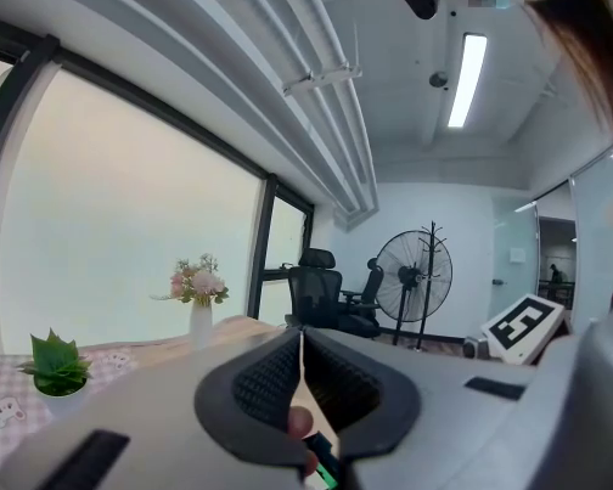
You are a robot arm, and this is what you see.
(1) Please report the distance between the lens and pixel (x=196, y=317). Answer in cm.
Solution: 50.0 centimeters from the camera.
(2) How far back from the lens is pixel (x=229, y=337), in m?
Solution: Estimated at 0.683 meters.
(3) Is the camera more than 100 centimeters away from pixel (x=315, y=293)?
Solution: Yes
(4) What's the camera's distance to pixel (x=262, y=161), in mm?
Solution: I'd say 1344 millimeters.
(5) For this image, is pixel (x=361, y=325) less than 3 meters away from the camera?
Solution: Yes
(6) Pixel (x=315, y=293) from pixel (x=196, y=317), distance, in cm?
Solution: Around 120.1 centimeters, point to point.
